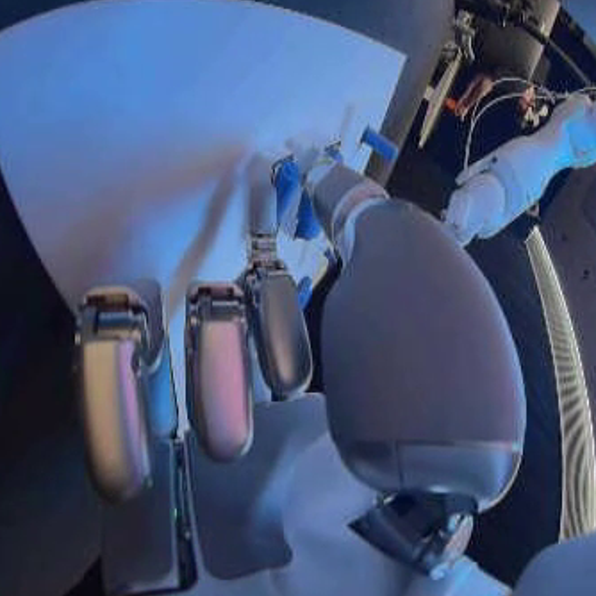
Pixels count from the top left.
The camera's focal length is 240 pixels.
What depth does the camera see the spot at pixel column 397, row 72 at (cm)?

roughly 24.5 centimeters

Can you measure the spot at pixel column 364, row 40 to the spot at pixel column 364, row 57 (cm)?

roughly 1.8 centimeters

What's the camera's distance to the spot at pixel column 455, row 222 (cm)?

roughly 36.3 centimeters

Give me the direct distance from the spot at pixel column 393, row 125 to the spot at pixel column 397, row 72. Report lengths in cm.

roughly 13.9 centimeters

